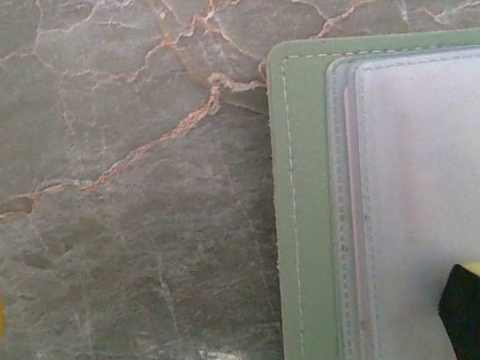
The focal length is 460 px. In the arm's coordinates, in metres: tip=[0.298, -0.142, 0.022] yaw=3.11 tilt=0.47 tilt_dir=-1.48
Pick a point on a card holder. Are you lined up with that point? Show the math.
Card holder: pixel (302, 224)
Where the gripper would land: (225, 268)
Gap right in the picture ≈ 0.018 m
Gap up in the picture ≈ 0.011 m
Picture right, in the arm's axes = (cos(yaw), sin(yaw)) = (cos(3.11), sin(3.11)) = (-1.000, 0.032)
Picture up, in the arm's axes = (-sin(yaw), cos(yaw)) = (-0.032, -1.000)
Move = gap right * picture right + gap up * picture up = 0.018 * (-1.000, 0.032) + 0.011 * (-0.032, -1.000) = (-0.018, -0.010) m
New position = tip + move = (0.298, -0.142) + (-0.018, -0.010) = (0.280, -0.152) m
Length of the move = sqrt((-0.018)^2 + (-0.010)^2) = 0.021 m
Lined up (within 0.02 m)? 0.021 >= 0.02, so no
